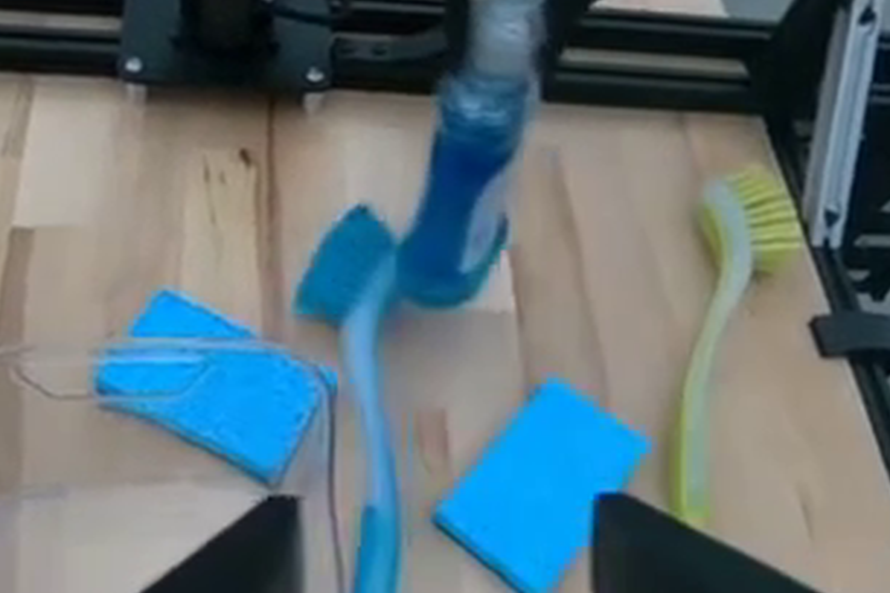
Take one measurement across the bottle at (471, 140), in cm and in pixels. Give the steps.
Real span ~ 3.4 cm
Edge pixels: (438, 132), (517, 152)
Apparent span = sqrt((517 - 438)**2 + (152 - 132)**2) = 81 px
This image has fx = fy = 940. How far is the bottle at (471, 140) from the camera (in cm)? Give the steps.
Distance = focal length * real span / apparent span = 940 * 3.4 / 81 = 39.5 cm
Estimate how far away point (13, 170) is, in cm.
53.0
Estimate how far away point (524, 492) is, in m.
0.456
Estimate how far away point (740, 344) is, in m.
0.535
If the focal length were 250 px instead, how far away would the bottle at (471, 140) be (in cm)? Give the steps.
Distance = focal length * real span / apparent span = 250 * 3.4 / 81 = 10.5 cm
